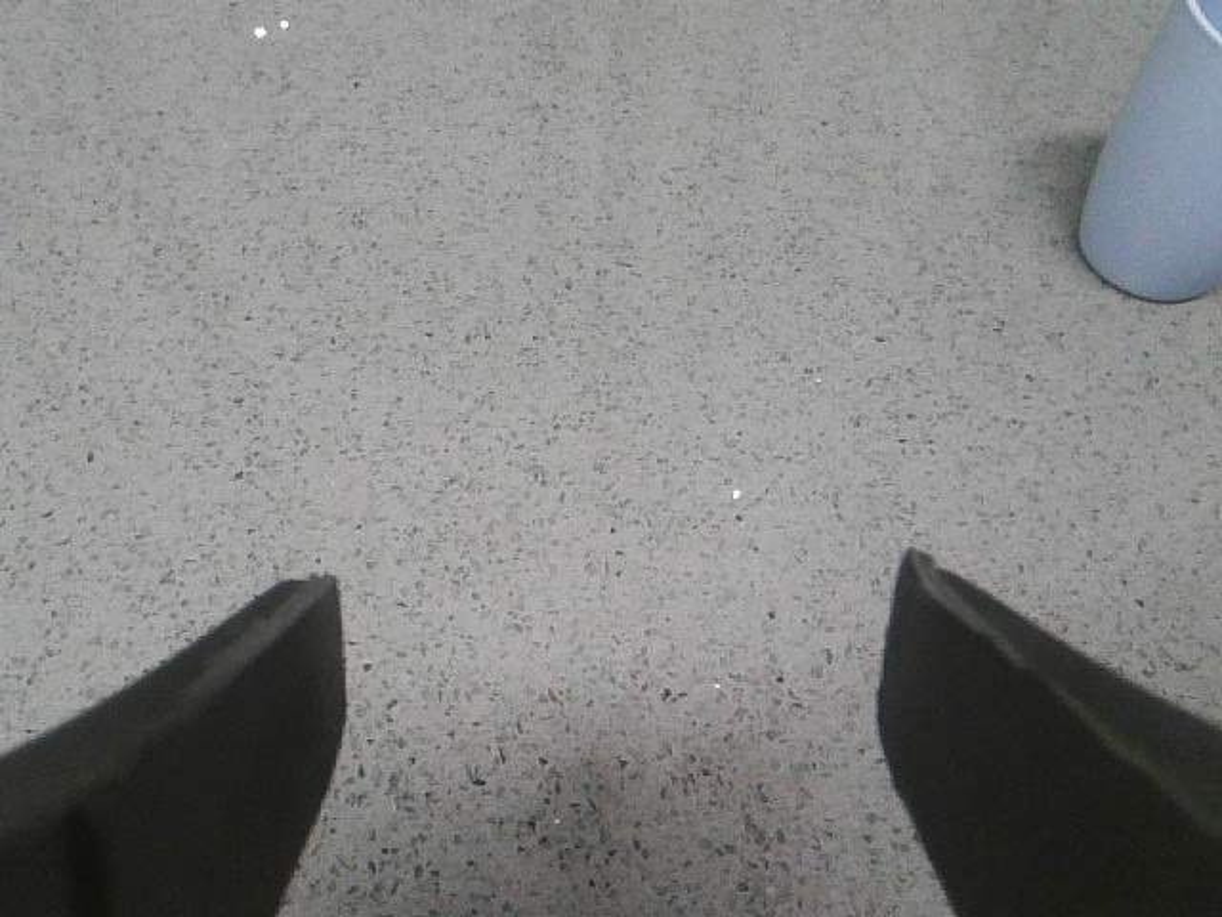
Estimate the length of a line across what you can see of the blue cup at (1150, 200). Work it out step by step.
Actual size ~ 9.0 cm
Endpoints: (1150, 50), (1150, 298)
Size in pixels = 298 - 50 = 248 px
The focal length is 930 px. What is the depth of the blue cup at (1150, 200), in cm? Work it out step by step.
Depth = focal length * actual size / size in pixels = 930 * 9.0 / 248 = 33.8 cm
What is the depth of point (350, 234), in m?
0.363
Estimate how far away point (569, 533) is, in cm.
29.6
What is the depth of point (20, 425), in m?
0.310
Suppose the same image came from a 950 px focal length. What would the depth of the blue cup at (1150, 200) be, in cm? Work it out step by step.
Depth = focal length * actual size / size in pixels = 950 * 9.0 / 248 = 34.5 cm
